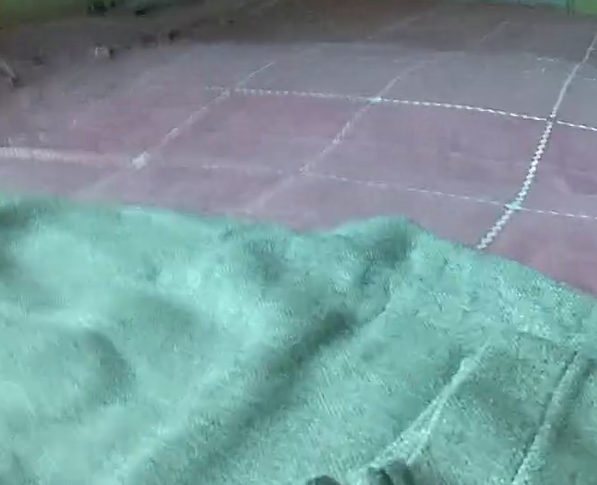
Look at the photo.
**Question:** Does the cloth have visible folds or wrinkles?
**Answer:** Yes, the cloth has visible folds and wrinkles.

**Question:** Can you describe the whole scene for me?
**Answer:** A soft, wrinkled green cloth fills the lower part of the view. It lies on a pinkish-purple surface marked with a grid of pale lines. A small dark object is partly visible at the bottom edge.

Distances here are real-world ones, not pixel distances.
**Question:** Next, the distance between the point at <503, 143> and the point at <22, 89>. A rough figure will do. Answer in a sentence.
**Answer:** I get 72 cm.

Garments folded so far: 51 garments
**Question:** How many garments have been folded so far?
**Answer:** So far, 51 garments have been folded.

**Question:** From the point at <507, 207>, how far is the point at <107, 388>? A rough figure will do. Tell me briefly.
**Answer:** Close to 29 cm.

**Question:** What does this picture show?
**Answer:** It shows a rumpled light green fabric item lying on a pinkish surface with a pattern of white crossing lines.

